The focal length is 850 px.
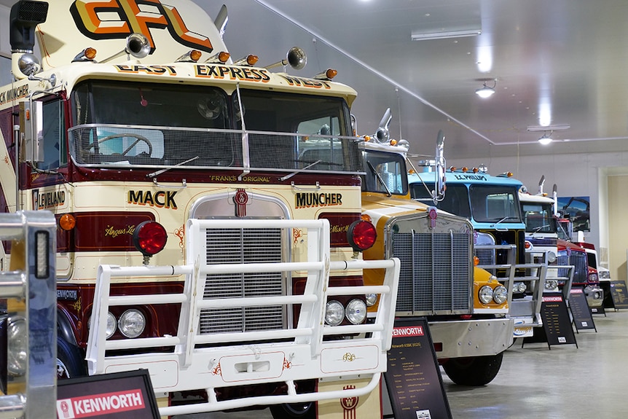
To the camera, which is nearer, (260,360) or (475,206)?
(260,360)

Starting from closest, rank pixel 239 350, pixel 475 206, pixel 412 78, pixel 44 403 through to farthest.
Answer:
pixel 44 403 → pixel 239 350 → pixel 475 206 → pixel 412 78

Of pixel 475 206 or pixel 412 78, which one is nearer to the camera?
pixel 475 206

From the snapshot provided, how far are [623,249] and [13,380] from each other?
3137cm

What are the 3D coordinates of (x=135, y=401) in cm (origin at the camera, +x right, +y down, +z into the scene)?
(-90, 97, 427)

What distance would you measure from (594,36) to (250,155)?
404 inches

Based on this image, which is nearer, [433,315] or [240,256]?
[240,256]

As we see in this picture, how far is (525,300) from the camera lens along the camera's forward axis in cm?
1183

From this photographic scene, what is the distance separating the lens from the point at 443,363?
9.59m

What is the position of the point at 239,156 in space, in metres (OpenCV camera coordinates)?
(-0.52, -0.37, 5.88)

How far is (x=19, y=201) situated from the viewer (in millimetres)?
5898

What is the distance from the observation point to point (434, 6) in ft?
40.3

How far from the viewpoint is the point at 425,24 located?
13.3 meters

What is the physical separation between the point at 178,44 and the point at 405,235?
301 centimetres

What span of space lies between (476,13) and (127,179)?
853 cm

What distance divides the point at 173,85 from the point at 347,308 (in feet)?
6.63

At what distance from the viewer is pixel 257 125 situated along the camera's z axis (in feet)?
20.2

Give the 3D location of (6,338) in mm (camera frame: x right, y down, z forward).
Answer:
(-908, 381, 2500)

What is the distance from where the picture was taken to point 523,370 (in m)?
10.9

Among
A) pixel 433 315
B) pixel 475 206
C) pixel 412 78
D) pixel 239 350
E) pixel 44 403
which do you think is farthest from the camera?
pixel 412 78

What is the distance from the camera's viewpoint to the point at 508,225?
12.9 metres

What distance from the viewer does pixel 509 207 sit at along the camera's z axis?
13047 millimetres

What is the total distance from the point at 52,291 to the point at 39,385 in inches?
9.6
